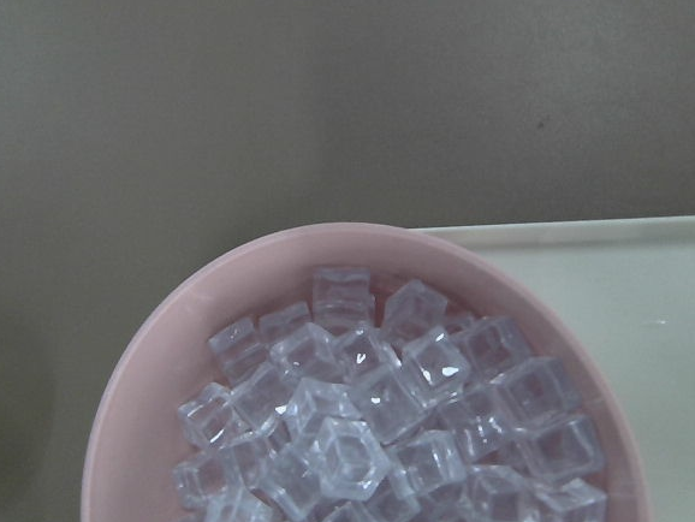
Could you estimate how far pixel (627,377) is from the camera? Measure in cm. The camera is 26.0 centimeters from pixel (627,377).
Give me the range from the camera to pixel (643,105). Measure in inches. That's 11.1 inches.
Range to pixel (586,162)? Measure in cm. Somewhere near 28.4 centimeters.
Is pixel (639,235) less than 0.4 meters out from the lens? yes
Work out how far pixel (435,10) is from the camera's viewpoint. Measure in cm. Depth: 32.0 centimeters.
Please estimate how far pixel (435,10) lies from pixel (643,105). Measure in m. I get 0.125 meters.
